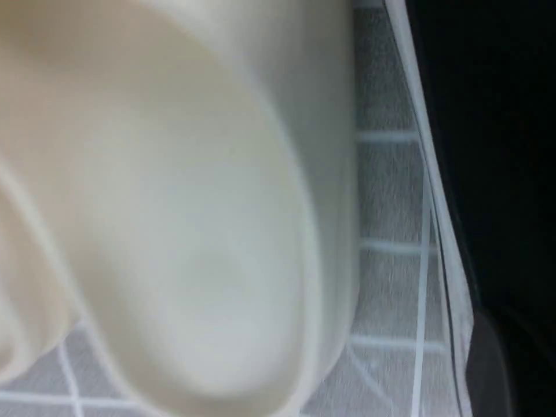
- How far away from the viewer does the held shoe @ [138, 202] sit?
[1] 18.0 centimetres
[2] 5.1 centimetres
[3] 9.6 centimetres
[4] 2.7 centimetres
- [1] 18.0 centimetres
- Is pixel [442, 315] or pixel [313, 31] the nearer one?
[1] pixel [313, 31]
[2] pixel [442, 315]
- [1] pixel [313, 31]
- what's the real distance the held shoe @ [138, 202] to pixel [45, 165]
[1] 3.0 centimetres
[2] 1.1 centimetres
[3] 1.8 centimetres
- [1] 3.0 centimetres
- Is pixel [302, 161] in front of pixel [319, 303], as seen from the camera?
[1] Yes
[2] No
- [1] Yes
